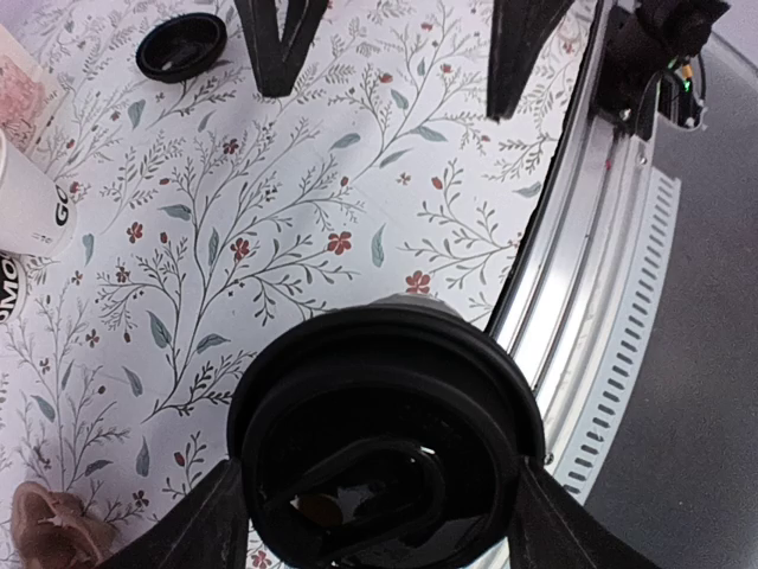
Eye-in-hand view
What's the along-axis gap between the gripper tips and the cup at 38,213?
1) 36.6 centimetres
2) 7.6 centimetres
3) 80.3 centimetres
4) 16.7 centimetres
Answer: 4
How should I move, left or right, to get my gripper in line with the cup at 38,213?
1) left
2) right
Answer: 1
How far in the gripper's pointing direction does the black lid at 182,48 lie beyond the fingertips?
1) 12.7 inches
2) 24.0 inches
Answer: 1
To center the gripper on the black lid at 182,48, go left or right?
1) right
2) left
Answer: 2
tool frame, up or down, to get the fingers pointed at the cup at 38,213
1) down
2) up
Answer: 2
